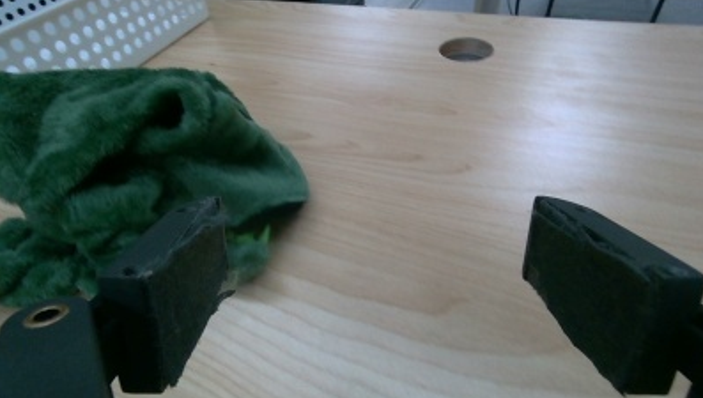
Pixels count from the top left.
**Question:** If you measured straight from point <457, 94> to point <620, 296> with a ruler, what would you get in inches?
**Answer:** 10.6 in

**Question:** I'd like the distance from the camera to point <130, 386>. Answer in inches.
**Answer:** 2.6 in

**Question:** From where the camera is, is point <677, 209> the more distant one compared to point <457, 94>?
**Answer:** no

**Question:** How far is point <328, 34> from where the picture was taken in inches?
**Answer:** 16.3 in

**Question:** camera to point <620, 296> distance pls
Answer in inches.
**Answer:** 2.6 in

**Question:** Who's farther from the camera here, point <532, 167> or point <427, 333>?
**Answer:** point <532, 167>

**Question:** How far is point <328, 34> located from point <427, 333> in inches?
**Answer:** 13.5 in

